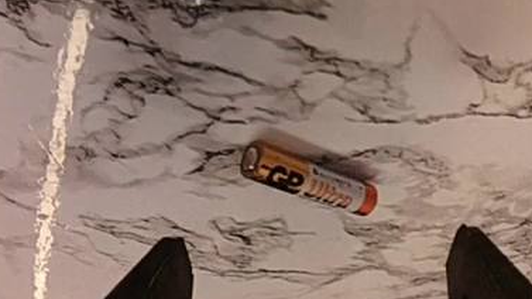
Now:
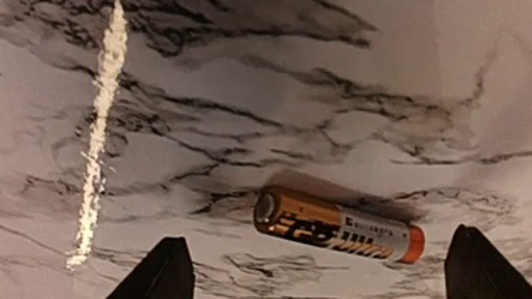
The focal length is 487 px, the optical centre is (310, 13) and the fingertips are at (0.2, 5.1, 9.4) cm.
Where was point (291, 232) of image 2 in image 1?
[271, 176]
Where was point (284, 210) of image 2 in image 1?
[264, 162]
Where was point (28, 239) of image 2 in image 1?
[39, 214]
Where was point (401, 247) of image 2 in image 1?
[357, 198]
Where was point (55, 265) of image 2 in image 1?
[58, 244]
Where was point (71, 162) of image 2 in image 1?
[94, 126]
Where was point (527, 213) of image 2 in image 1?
[462, 178]
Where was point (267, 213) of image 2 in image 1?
[251, 162]
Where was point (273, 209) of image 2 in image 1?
[256, 159]
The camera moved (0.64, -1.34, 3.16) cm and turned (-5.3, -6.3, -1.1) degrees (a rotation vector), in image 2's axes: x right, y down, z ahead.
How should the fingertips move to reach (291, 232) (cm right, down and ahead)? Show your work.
Match in image 1: (271, 176)
Lens distortion: too large to triangulate
Depth by eye ≈ 9.1 cm
Right of the camera ≈ -0.4 cm
Down from the camera ≈ 4.4 cm
From the fingertips = (right, down, depth) − fingertips = (-0.4, 4.4, 9.1) − (0.2, 5.1, 9.4) = (-0.6, -0.7, -0.3) cm
Between the fingers? yes
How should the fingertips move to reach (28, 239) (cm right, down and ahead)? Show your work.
Match in image 1: (39, 214)
Lens distortion: too large to triangulate
Depth by eye ≈ 10.8 cm
Right of the camera ≈ -7.7 cm
Down from the camera ≈ 6.2 cm
From the fingertips = (right, down, depth) − fingertips = (-7.7, 6.2, 10.8) − (0.2, 5.1, 9.4) = (-7.9, 1.1, 1.4) cm
Between the fingers? no
